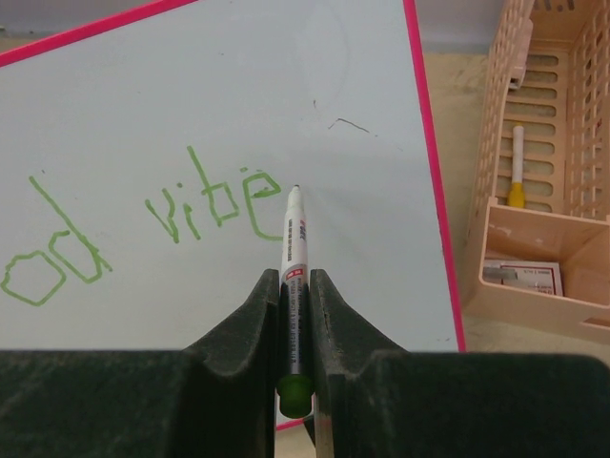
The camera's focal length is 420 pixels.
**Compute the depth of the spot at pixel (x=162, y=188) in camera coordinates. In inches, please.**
approx. 9.1in

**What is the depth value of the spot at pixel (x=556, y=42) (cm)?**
approx. 44.9cm

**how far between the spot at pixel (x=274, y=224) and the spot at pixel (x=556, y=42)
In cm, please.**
approx. 40.6cm

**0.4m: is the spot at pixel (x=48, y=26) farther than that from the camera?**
yes

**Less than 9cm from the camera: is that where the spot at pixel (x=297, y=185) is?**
no

